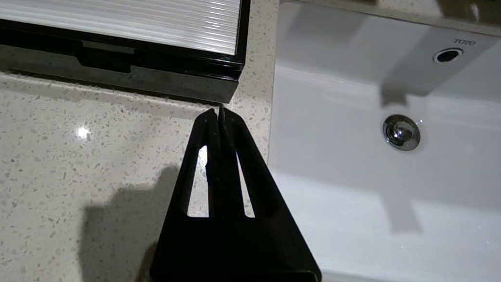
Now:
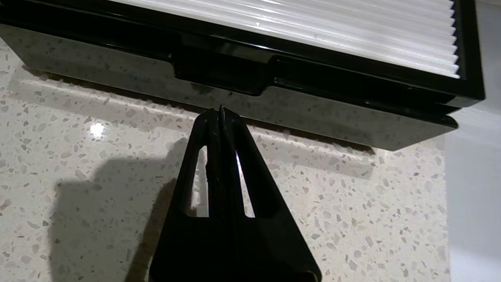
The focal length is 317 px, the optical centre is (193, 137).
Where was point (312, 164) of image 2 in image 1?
[183, 116]
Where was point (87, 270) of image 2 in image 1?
[40, 185]
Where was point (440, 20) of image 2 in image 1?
[230, 23]
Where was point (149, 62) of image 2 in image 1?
[65, 57]
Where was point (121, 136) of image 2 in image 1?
[59, 106]
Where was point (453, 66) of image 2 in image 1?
[231, 48]
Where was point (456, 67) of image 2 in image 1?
[232, 48]
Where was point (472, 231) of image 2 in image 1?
[341, 171]
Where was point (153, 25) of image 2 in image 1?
[63, 37]
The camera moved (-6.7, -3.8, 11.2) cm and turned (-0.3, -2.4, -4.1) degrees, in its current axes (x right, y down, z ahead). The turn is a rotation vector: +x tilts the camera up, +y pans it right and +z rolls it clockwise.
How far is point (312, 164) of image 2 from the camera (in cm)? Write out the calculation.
Same point in image 1: (183, 116)
Lens distortion: small
Corrected for the turn = (183, 116) rotated by (0.3, 2.4, 4.1) degrees = (198, 114)
Parallax in x = 198 - 312 = -114 px
Pixels from centre = 198 - 193 = 5 px
Depth = (focal length * move right - pixels from centre * move ahead) / parallax = (317 * (-6.7) - 5 * 11.2) / (-114) = (-2123.9 - 56) / (-114) = -2179.9 / (-114) = 19.1 cm
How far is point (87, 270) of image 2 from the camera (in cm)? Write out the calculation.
Same point in image 1: (40, 185)
Lens distortion: small
Corrected for the turn = (40, 185) rotated by (0.3, 2.4, 4.1) degrees = (53, 172)
Parallax in y = 172 - 270 = -98 px
Pixels from centre = 172 - 137 = 35 px
Depth = (focal length * move down - pixels from centre * move ahead) / parallax = (317 * (-3.8) - 35 * 11.2) / (-98) = (-1204.6 - 392) / (-98) = -1596.6 / (-98) = 16.3 cm
